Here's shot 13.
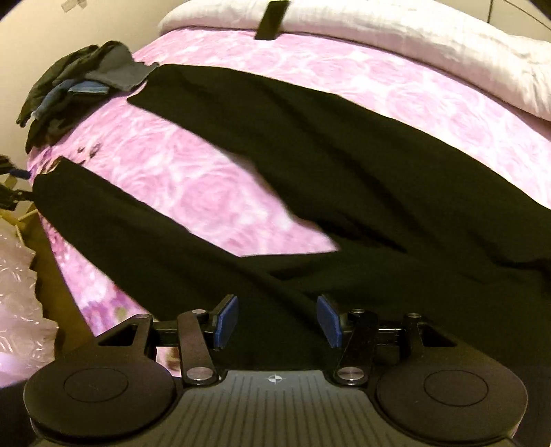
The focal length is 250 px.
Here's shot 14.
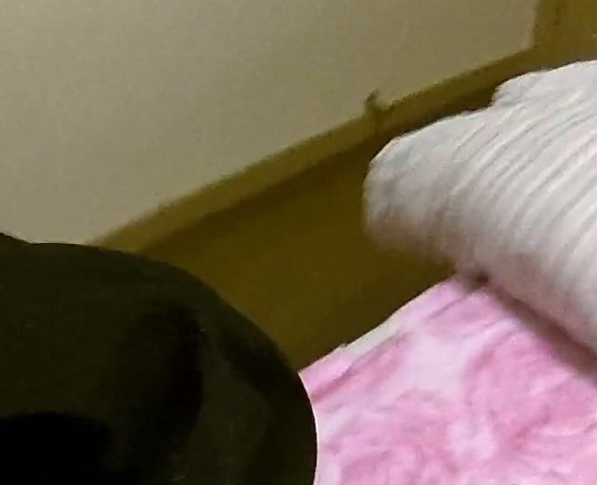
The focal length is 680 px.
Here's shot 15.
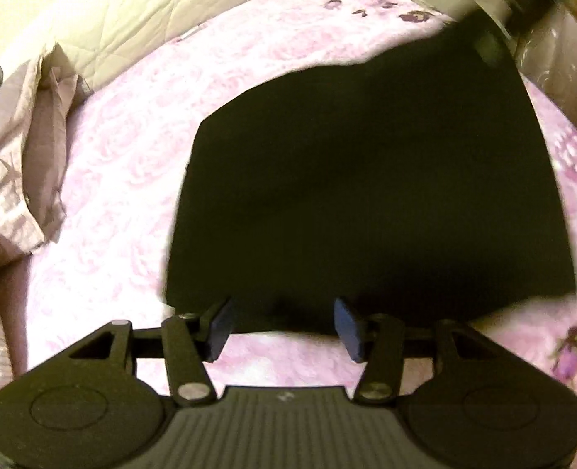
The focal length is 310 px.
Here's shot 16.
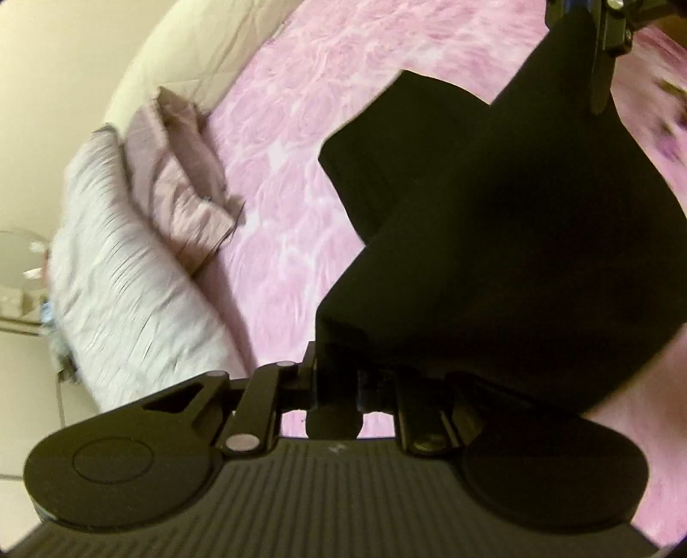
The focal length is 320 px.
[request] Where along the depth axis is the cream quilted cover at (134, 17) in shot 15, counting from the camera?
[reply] ~18.9 in
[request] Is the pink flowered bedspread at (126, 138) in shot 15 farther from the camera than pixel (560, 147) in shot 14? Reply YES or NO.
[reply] NO
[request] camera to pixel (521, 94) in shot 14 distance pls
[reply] ~24.5 in
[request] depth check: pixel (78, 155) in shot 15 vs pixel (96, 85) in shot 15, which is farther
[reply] pixel (96, 85) in shot 15
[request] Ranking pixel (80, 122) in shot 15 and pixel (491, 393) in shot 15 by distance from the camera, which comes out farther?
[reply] pixel (80, 122) in shot 15
